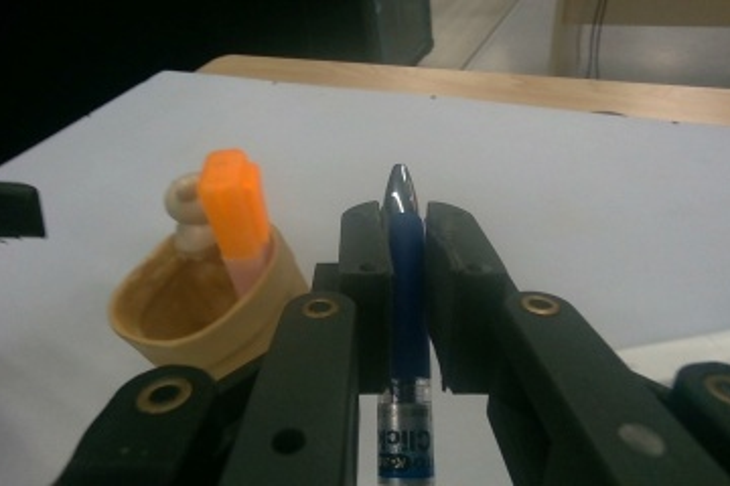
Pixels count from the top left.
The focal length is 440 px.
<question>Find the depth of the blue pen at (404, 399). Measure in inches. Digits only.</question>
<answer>3.3</answer>
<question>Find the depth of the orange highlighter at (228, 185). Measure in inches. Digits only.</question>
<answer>6.0</answer>
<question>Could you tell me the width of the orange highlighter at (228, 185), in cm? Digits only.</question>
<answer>2.0</answer>
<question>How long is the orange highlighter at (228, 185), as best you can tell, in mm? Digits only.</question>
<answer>51</answer>
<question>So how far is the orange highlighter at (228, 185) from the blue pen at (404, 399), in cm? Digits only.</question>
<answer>10.1</answer>
